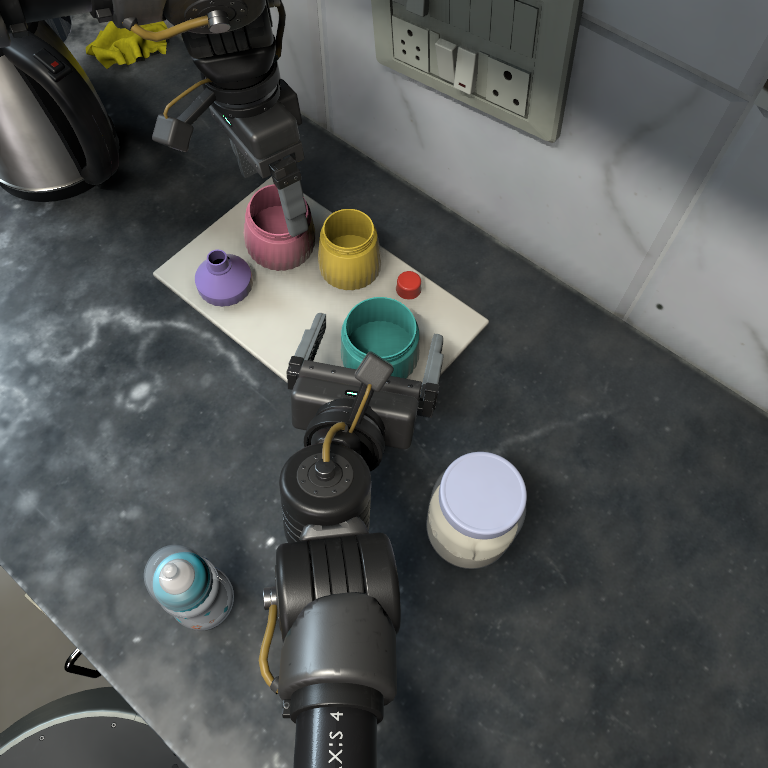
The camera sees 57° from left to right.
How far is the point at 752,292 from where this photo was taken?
0.64 m

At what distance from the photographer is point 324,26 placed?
778 mm

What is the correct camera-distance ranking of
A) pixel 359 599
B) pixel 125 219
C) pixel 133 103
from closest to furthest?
pixel 359 599
pixel 125 219
pixel 133 103

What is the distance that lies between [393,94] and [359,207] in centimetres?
13.7

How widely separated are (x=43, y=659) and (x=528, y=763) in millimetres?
1175

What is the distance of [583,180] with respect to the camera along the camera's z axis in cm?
67.9

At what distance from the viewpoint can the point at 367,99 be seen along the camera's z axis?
813 mm

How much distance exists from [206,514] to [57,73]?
459 millimetres

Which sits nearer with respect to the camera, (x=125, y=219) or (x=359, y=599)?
(x=359, y=599)

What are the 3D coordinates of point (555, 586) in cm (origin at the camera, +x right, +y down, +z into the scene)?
(15.8, 18.7, 64.8)

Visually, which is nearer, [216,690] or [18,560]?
[216,690]

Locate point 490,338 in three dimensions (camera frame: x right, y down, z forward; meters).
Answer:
(0.117, -0.050, 0.770)

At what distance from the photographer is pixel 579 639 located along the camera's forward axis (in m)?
0.63

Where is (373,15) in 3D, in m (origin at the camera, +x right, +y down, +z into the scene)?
(-0.010, -0.366, 0.696)

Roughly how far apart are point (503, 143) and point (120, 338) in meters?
0.46

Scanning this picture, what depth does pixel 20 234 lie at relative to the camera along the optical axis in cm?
82.8

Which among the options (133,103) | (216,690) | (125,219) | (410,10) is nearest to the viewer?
(216,690)

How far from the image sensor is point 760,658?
0.62 meters

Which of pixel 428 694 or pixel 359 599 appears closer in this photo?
pixel 359 599

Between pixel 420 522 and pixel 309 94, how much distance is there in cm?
55.4

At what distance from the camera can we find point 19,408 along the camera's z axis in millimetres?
725

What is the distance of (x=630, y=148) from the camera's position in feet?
2.02

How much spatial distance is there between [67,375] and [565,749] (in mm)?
601
